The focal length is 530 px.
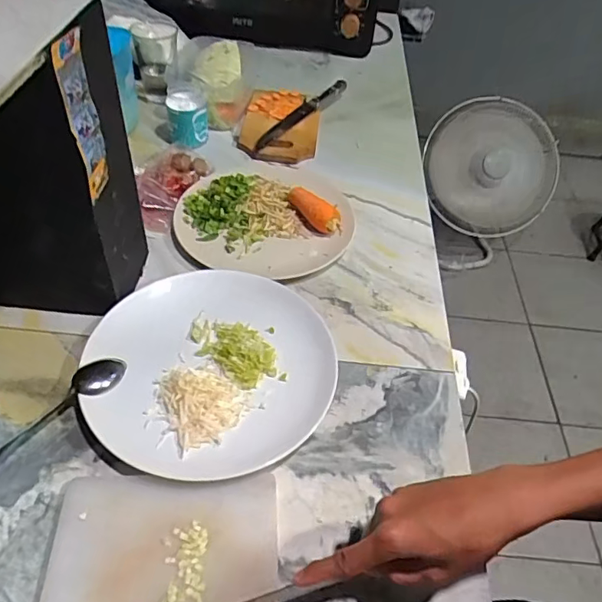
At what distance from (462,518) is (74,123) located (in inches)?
17.59

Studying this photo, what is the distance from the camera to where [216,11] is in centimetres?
107.7

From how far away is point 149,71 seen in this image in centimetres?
92.3

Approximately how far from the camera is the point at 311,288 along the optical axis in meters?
0.687

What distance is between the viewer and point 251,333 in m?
0.607

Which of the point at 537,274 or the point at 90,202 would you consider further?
the point at 537,274

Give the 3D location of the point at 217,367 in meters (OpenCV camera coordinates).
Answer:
(-0.091, 0.073, 0.576)

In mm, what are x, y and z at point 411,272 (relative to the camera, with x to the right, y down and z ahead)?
(149, -38, 712)

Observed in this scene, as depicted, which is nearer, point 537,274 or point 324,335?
point 324,335

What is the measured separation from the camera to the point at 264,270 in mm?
683

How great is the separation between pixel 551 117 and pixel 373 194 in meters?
1.619

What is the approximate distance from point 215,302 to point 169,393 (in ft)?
0.432

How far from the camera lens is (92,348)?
1.846 feet

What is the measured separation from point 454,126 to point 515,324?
686 millimetres

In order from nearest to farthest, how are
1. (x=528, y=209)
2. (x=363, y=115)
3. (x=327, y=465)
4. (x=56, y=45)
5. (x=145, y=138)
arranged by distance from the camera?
1. (x=56, y=45)
2. (x=327, y=465)
3. (x=145, y=138)
4. (x=363, y=115)
5. (x=528, y=209)

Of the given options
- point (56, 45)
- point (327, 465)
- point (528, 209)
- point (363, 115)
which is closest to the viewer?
point (56, 45)

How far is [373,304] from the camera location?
2.217 feet

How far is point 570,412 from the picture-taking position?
5.076ft

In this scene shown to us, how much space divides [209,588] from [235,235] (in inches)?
17.00

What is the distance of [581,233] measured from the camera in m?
1.964

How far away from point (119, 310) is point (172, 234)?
16.2 centimetres

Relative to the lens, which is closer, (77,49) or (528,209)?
(77,49)

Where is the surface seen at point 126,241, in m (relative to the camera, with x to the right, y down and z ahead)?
(-0.204, -0.069, 0.617)
